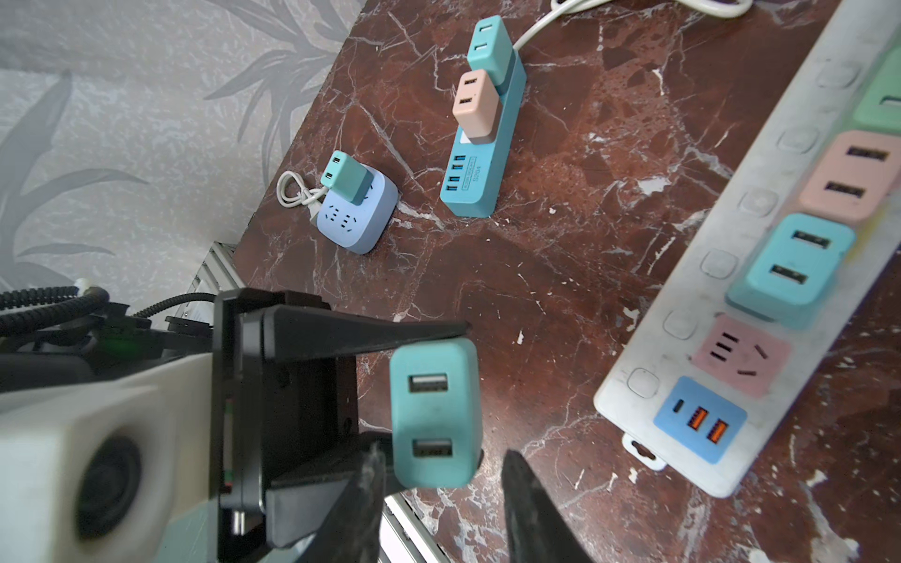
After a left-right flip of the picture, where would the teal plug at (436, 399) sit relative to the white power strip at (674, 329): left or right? right
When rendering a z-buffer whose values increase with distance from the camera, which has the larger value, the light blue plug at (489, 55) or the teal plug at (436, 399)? the light blue plug
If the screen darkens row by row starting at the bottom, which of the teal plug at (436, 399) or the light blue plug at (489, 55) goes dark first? the teal plug
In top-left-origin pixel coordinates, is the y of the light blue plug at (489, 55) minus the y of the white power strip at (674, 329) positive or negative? negative
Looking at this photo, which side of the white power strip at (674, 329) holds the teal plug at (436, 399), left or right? left
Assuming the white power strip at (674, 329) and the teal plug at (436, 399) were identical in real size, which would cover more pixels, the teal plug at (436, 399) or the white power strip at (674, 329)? the teal plug
